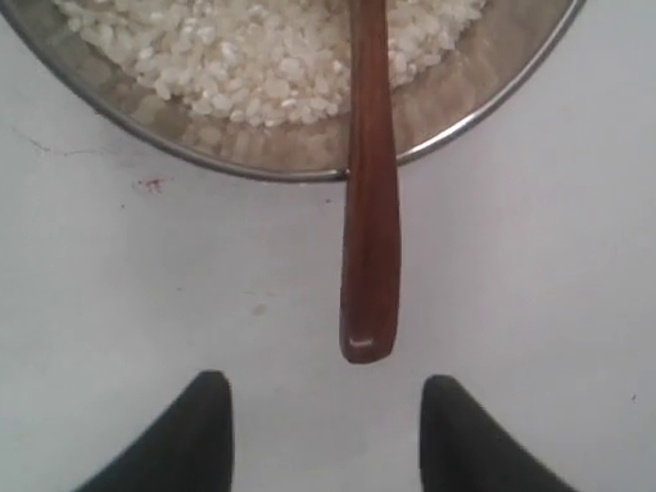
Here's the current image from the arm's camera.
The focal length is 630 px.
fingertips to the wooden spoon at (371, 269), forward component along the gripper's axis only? About 50 mm.
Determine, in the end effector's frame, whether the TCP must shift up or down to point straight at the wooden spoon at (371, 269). Up.
